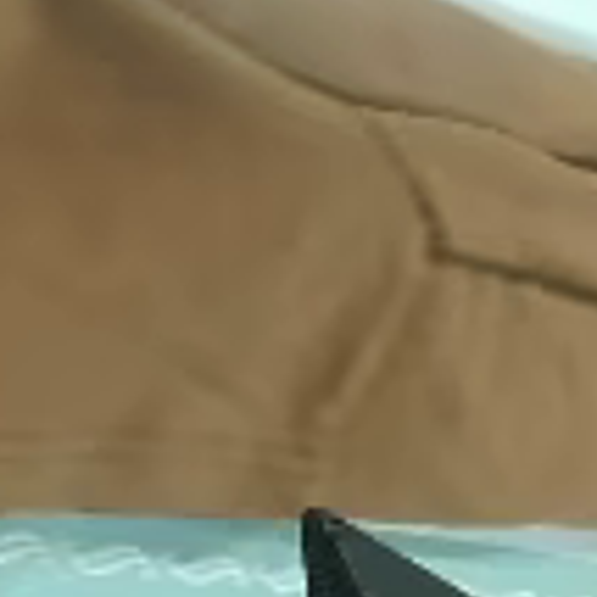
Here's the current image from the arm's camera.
Operator: I want to know how far pixel x=242, y=203 is from the camera. Answer in centimeters.
Robot: 38.4 centimetres
Operator: Out of pixel x=348, y=86 and pixel x=64, y=203, which one is the farther away?
Robot: pixel x=348, y=86
Operator: Next: pixel x=259, y=460 or pixel x=504, y=86, which is closer to the camera?
Robot: pixel x=259, y=460
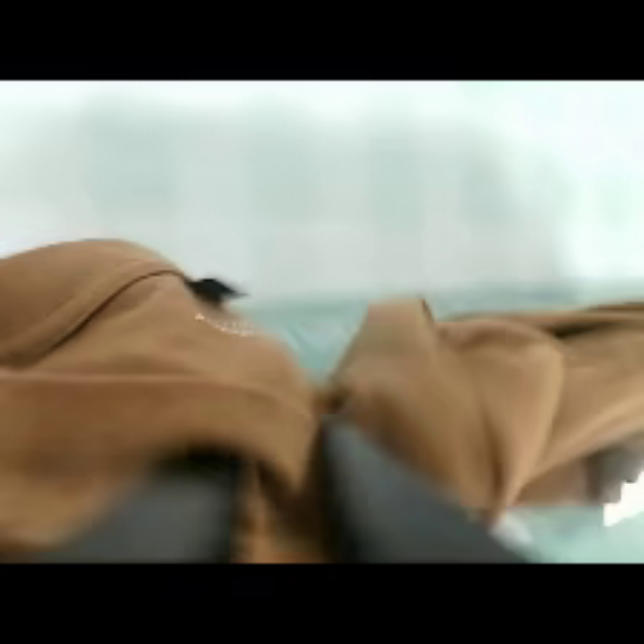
Operator: I want to know how far pixel x=288, y=337 is from the camera. Answer in centimeters.
Robot: 33.5 centimetres
Operator: Out of pixel x=590, y=263 and pixel x=493, y=142, which one is the farther away?
Robot: pixel x=590, y=263
Operator: Next: pixel x=541, y=225 or pixel x=38, y=119, which is closer to the camera?
Robot: pixel x=38, y=119
